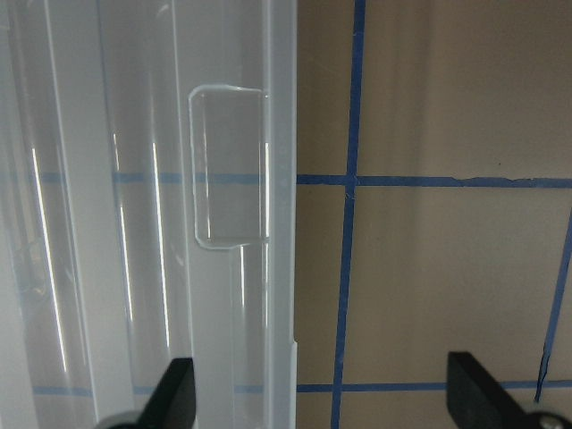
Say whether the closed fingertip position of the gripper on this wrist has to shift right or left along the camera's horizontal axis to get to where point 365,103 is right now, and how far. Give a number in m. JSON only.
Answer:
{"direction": "right", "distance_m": 0.062}

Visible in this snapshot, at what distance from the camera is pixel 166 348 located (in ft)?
1.50

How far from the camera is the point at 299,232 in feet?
1.41

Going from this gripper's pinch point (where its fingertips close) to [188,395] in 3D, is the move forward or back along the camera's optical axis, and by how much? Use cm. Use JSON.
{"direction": "back", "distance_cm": 2.4}

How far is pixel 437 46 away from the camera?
0.39 meters

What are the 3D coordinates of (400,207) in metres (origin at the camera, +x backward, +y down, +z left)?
(-0.427, -0.007, -0.116)

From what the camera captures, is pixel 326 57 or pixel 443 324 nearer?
pixel 326 57

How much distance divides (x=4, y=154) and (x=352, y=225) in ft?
1.14

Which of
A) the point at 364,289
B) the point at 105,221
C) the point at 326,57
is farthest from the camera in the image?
the point at 364,289

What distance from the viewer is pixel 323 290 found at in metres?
0.45

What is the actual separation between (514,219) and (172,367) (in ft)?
1.34

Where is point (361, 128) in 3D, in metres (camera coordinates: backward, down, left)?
(-0.405, -0.084, -0.072)

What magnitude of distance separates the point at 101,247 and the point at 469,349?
419 mm

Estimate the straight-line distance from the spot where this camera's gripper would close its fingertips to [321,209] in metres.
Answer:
0.27

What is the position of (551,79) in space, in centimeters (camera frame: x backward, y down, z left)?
(-40.0, -13.1, -25.6)

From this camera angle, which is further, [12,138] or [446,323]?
[446,323]

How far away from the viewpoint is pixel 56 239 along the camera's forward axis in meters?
0.42

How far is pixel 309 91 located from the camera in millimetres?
395

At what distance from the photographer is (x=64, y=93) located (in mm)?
386

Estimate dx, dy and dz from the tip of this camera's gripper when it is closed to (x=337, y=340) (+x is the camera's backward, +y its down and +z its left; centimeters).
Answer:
(-30.4, 8.3, -4.3)

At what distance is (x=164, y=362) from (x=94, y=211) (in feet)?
0.60

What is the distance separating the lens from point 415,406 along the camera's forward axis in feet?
1.61

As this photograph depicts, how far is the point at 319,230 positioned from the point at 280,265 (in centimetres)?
17.1

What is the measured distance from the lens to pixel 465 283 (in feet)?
1.48

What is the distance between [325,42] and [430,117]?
124mm

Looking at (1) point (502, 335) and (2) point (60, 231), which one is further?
(1) point (502, 335)

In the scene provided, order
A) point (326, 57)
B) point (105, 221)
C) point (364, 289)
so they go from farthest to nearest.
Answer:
point (364, 289) > point (105, 221) > point (326, 57)
